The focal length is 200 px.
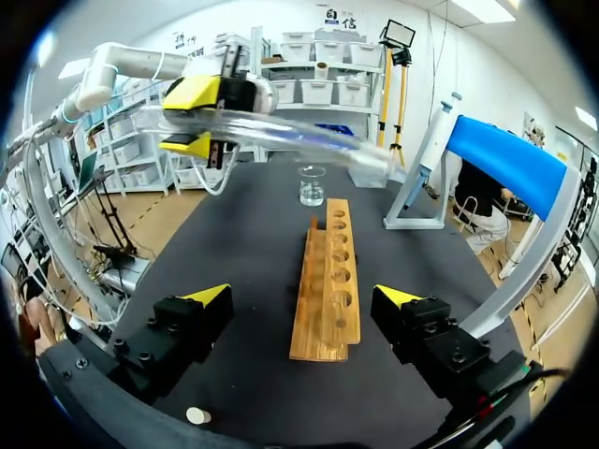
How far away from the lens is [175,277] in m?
0.29

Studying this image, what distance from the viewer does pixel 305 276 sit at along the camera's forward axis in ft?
0.93

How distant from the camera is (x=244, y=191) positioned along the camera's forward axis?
1.806 ft

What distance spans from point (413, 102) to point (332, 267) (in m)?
2.53

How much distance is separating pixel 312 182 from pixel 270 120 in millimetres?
340

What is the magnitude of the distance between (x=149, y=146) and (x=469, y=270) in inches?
141.35

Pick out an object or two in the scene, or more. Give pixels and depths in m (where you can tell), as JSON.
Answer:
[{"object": "tube", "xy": [281, 137], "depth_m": 0.111}, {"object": "rack", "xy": [328, 281], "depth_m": 0.194}, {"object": "beaker", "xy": [311, 185]}]

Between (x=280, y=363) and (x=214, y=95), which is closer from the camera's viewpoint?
(x=214, y=95)

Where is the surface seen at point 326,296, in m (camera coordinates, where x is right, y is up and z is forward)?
(0.022, -0.075, 0.179)

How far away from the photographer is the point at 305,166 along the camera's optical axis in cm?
72.4

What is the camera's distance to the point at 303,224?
41.8 centimetres

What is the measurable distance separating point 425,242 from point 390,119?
6.988 feet

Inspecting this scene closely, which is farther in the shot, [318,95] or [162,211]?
[162,211]

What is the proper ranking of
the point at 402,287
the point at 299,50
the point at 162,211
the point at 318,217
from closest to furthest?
the point at 402,287
the point at 318,217
the point at 299,50
the point at 162,211

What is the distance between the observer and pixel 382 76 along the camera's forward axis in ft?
4.32

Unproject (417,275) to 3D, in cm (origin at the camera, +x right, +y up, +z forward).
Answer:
(19.9, -9.9, 29.2)

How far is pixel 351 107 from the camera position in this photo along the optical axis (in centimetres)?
155.7

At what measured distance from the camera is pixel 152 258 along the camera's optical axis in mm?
1269
